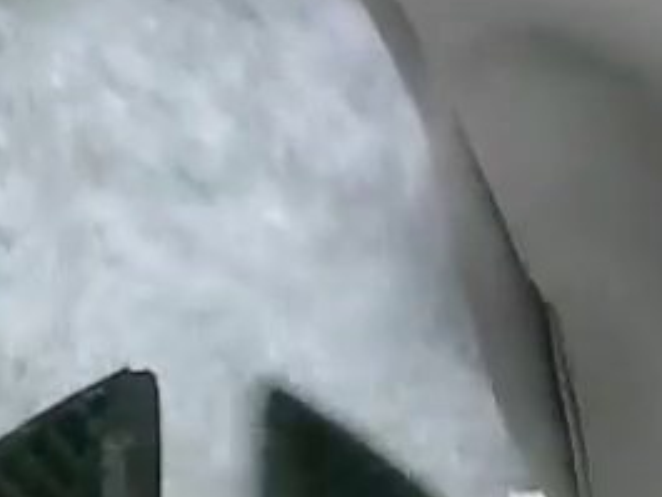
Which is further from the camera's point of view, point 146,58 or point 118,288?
point 118,288

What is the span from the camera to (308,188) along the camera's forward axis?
0.170m

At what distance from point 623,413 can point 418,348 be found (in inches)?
1.36

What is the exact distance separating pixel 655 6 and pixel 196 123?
0.065 m

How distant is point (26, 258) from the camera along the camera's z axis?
0.588 feet

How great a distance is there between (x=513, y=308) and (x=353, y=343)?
0.026 meters

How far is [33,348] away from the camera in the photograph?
7.41 inches

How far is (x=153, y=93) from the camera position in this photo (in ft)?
0.534

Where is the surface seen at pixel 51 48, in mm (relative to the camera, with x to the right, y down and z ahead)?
(-41, -29, 160)

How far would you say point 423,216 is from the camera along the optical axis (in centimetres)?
17.1

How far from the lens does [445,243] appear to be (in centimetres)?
17.3

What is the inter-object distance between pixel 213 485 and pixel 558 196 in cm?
8.1

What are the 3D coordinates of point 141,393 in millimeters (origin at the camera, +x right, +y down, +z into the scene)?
(-22, 17, 128)

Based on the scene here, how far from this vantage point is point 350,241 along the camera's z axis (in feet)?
0.570

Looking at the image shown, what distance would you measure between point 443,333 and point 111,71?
0.067m

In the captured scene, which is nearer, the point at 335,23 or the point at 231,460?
the point at 335,23

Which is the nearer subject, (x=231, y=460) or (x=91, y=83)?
(x=91, y=83)

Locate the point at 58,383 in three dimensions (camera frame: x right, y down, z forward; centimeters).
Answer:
(-4.7, 2.3, 19.2)

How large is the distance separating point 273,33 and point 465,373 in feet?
0.216

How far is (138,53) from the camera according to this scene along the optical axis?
16.0 cm

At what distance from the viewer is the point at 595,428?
19.0 cm
